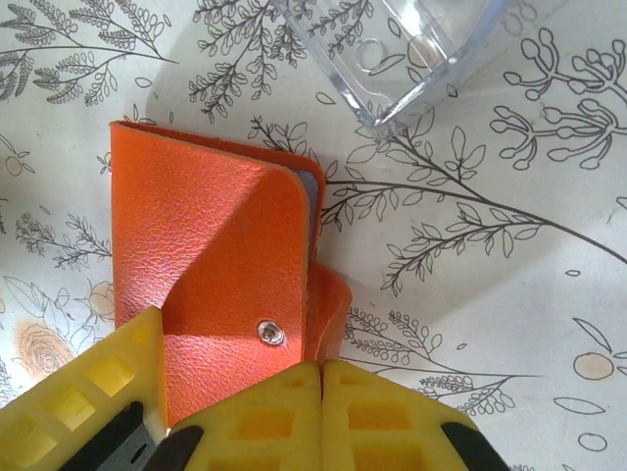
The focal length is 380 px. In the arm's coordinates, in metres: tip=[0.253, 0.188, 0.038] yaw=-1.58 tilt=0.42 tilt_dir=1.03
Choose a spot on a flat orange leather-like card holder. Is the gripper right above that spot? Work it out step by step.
Flat orange leather-like card holder: at (217, 226)
Going straight down, the gripper lands at: (346, 340)
Gap right in the picture ≈ -0.033 m
Gap up in the picture ≈ 0.035 m
Picture right, in the arm's axes = (cos(yaw), sin(yaw)) = (cos(-1.58), sin(-1.58)) = (-0.009, -1.000)
Picture up, in the arm's axes = (-sin(yaw), cos(yaw)) = (1.000, -0.009)
Move = gap right × picture right + gap up × picture up = -0.033 × (-0.009, -1.000) + 0.035 × (1.000, -0.009) = (0.035, 0.033) m
Target = tip + move = (0.253, 0.188) + (0.035, 0.033) = (0.288, 0.221) m
Length of the move = √(0.035² + 0.033²) = 0.048 m
Lined up (within 0.02 m)? 0.048 ≥ 0.02, so no
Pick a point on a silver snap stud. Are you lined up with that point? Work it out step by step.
Silver snap stud: at (265, 335)
Going straight down, the gripper lands at: (346, 340)
Gap right in the picture ≈ -0.020 m
Gap up in the picture ≈ 0.004 m
Picture right, in the arm's axes = (cos(yaw), sin(yaw)) = (cos(-1.58), sin(-1.58)) = (-0.009, -1.000)
Picture up, in the arm's axes = (-sin(yaw), cos(yaw)) = (1.000, -0.009)
Move = gap right × picture right + gap up × picture up = -0.020 × (-0.009, -1.000) + 0.004 × (1.000, -0.009) = (0.004, 0.020) m
Target = tip + move = (0.253, 0.188) + (0.004, 0.020) = (0.257, 0.208) m
Length of the move = √(0.004² + 0.020²) = 0.02040 m
Lined up (within 0.02 m)? 0.02040 ≥ 0.02, so no
